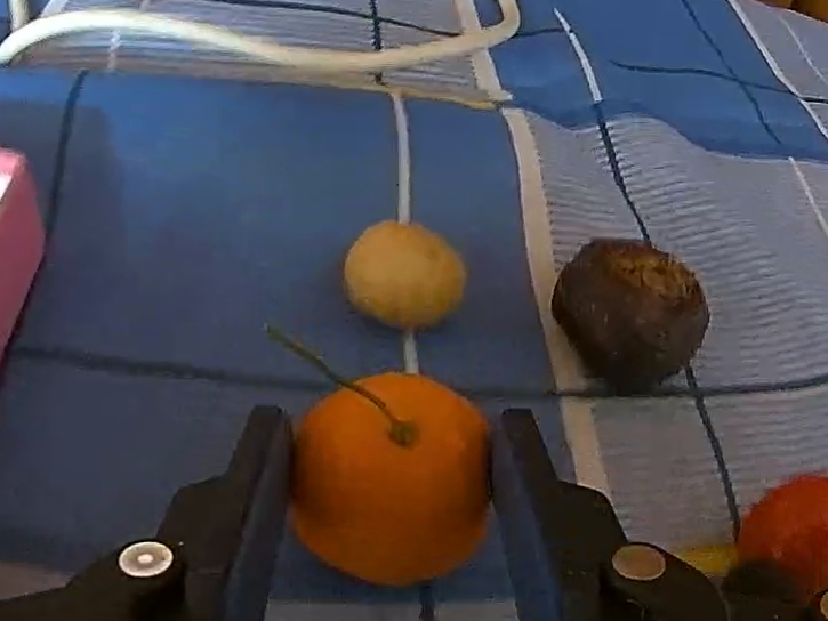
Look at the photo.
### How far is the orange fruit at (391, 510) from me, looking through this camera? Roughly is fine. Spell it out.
eleven centimetres

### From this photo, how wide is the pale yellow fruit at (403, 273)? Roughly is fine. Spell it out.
three centimetres

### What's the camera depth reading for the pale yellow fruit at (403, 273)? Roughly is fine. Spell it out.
sixteen centimetres

